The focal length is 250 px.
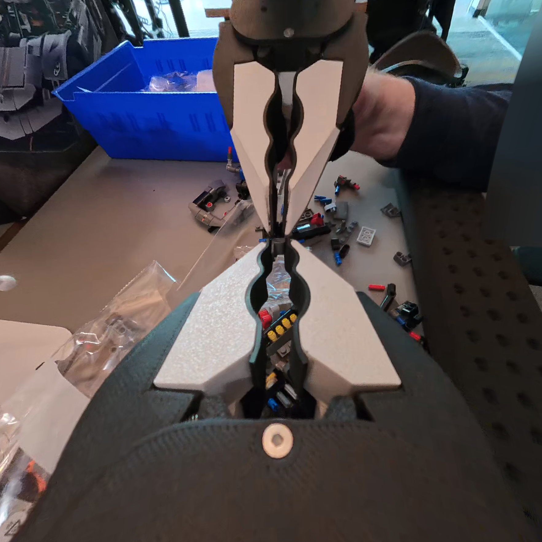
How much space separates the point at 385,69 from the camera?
0.34 meters

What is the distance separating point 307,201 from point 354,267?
0.15m

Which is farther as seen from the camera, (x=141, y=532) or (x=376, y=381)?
(x=376, y=381)

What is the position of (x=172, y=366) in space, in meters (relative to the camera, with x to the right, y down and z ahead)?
(-0.027, 0.026, 0.069)

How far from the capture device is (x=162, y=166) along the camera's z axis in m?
0.41

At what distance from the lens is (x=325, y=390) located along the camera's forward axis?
67 millimetres

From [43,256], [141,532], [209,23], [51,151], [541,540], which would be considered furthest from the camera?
[209,23]

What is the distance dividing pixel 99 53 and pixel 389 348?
0.65 metres

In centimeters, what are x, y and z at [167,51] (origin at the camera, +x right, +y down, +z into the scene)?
(-18.4, -39.4, 44.9)

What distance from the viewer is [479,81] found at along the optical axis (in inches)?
75.97

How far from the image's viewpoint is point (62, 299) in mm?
281

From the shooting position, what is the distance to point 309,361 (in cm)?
6.9

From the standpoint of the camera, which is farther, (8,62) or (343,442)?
(8,62)

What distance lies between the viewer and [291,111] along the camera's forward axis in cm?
15.4

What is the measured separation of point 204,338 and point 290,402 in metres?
0.13

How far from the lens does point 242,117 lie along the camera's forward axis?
0.14 metres

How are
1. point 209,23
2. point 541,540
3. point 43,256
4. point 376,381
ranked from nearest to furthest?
1. point 376,381
2. point 541,540
3. point 43,256
4. point 209,23

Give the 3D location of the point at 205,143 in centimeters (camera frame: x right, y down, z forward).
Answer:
(-9.6, -19.0, 37.0)

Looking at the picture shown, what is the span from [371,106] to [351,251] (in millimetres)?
141

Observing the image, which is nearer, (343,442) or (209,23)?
(343,442)

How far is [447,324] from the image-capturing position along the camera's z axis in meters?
0.20

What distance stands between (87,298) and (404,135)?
0.39m

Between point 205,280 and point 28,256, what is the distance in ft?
0.79
